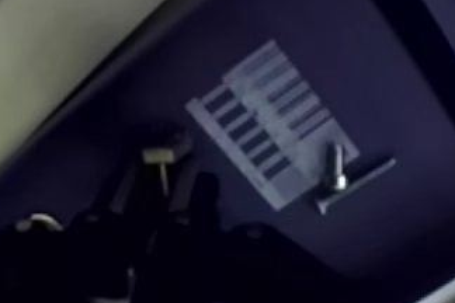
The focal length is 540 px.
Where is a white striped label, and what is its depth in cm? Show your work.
Location: (268, 119)
Endpoints: (231, 160), (317, 94)
Apparent span = sqrt((317 - 231)**2 + (160 - 94)**2) = 108 px
Real span ~ 3.6 cm
Distance from the camera = focal length * real span / apparent span = 540 * 3.6 / 108 = 18.0 cm
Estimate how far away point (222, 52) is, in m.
0.166
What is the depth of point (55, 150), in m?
0.178
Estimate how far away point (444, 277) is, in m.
0.180
